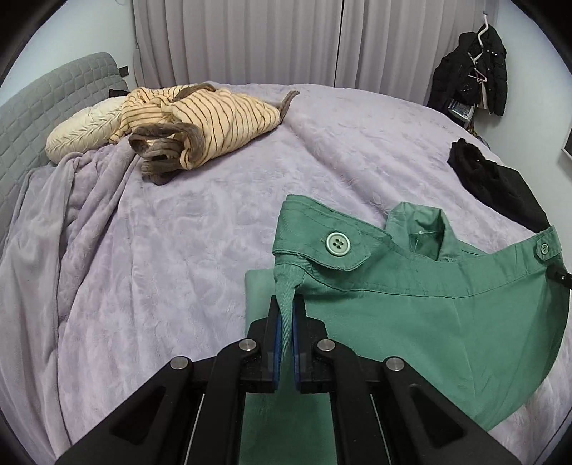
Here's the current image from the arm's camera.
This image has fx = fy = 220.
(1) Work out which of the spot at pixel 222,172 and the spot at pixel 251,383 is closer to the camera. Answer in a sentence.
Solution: Out of the spot at pixel 222,172 and the spot at pixel 251,383, closest to the camera is the spot at pixel 251,383.
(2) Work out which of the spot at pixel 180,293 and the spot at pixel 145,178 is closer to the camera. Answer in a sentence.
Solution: Out of the spot at pixel 180,293 and the spot at pixel 145,178, closest to the camera is the spot at pixel 180,293.
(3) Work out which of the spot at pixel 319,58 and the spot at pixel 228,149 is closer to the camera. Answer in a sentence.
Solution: Out of the spot at pixel 319,58 and the spot at pixel 228,149, closest to the camera is the spot at pixel 228,149.
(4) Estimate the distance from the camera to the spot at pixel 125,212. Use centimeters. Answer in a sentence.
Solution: Measured from the camera, the spot at pixel 125,212 is 35.5 centimetres away.
